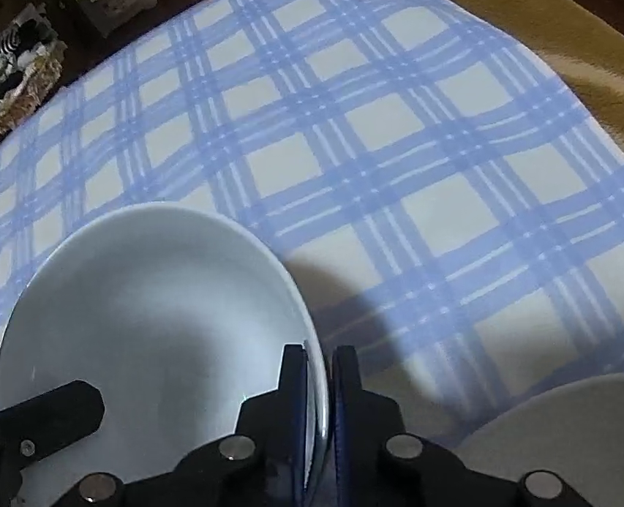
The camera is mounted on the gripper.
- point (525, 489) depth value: 63 mm
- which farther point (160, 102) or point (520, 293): Point (160, 102)
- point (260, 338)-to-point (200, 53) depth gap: 123 mm
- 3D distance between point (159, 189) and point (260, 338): 115 mm
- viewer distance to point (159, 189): 223 mm
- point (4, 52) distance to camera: 972 mm
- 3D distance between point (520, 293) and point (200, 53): 242 mm
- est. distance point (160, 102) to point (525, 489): 269 mm
